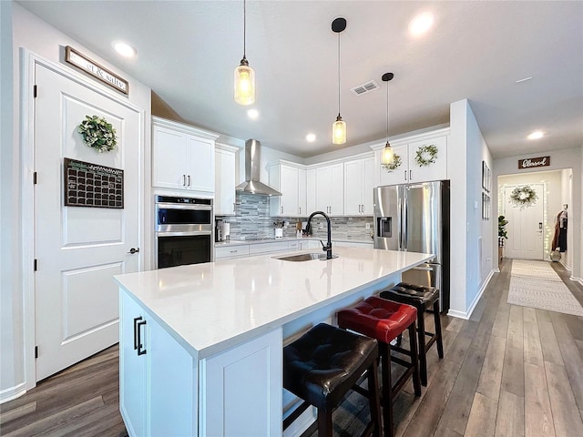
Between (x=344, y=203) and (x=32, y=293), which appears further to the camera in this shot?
(x=344, y=203)

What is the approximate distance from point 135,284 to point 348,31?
2195 millimetres

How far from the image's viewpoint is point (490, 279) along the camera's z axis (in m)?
4.93

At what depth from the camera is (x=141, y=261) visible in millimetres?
2594

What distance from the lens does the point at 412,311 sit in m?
1.58

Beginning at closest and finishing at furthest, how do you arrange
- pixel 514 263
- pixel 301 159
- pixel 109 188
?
pixel 109 188
pixel 301 159
pixel 514 263

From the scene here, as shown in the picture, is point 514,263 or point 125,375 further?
point 514,263

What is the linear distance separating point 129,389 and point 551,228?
993 cm

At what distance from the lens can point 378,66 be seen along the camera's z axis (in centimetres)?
227

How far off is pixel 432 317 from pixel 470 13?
3006 millimetres

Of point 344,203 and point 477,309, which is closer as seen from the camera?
point 477,309

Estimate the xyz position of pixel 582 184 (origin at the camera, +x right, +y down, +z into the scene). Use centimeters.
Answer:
(527, -62, 446)

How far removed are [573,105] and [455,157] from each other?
4.99 ft

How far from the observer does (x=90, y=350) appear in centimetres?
216

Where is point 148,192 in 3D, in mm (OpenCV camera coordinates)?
(-1554, -281, 2668)

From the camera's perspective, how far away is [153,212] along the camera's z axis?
2791 millimetres

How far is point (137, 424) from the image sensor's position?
1.19 m

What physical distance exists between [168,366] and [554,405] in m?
2.36

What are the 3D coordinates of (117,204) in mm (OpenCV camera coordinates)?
(-1651, -134, 2344)

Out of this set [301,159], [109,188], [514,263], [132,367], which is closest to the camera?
[132,367]

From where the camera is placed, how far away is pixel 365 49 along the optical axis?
203cm

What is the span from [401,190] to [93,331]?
150 inches

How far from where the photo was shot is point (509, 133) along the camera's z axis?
396cm
